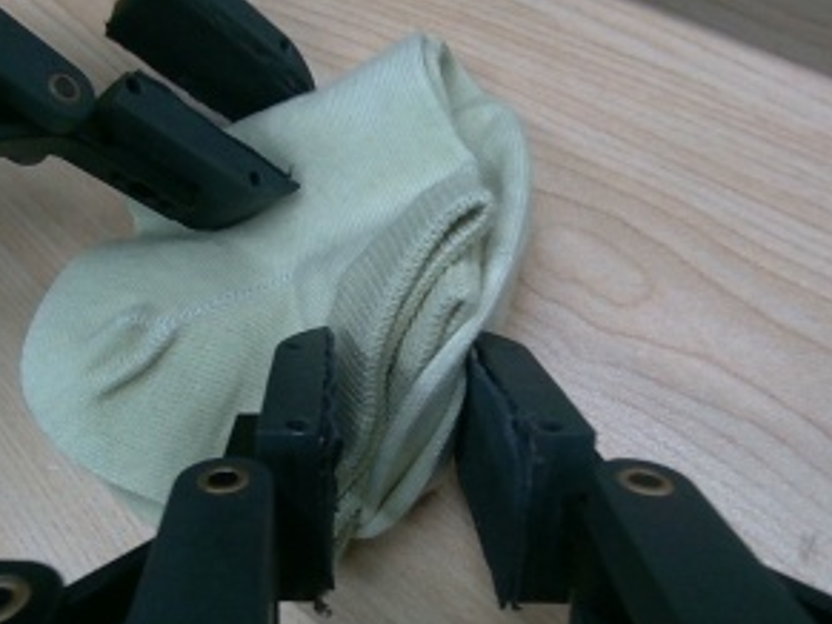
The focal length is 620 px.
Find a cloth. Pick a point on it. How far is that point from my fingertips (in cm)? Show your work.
Where the fingertips would meet: pixel (391, 376), depth ≈ 11.2 cm
Cloth: pixel (378, 259), depth ≈ 9.6 cm
Forward = object depth - fingertip depth = 9.6 - 11.2 = -1.6 cm
Right of the fingertips ≈ -0.3 cm
Down from the fingertips ≈ -1.9 cm
Straight-line distance = sqrt(forward^2 + right^2 + down^2) = sqrt((-1.6)^2 + (-0.3)^2 + (-1.9)^2) = 2.5 cm
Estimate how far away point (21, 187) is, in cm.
16.9
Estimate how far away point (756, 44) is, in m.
0.129
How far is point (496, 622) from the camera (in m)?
0.106
